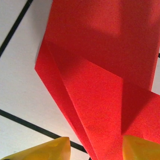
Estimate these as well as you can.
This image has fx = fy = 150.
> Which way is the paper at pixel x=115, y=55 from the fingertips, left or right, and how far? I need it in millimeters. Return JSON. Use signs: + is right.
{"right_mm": 16}
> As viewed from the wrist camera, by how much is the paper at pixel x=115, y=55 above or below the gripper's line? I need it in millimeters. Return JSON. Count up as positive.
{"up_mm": 44}
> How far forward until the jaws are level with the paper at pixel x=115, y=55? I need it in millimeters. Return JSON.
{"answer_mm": 54}
